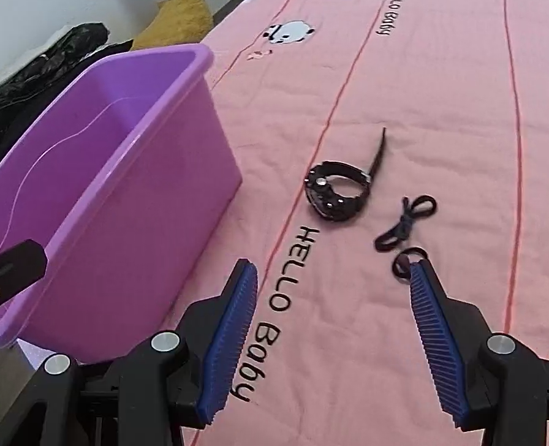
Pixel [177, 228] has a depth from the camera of 398 mm.
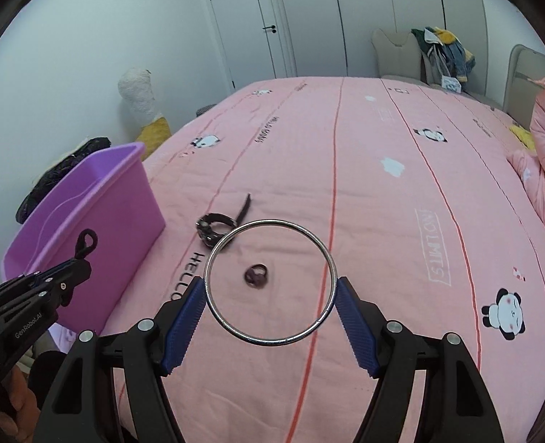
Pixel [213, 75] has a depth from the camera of 2505 mm.
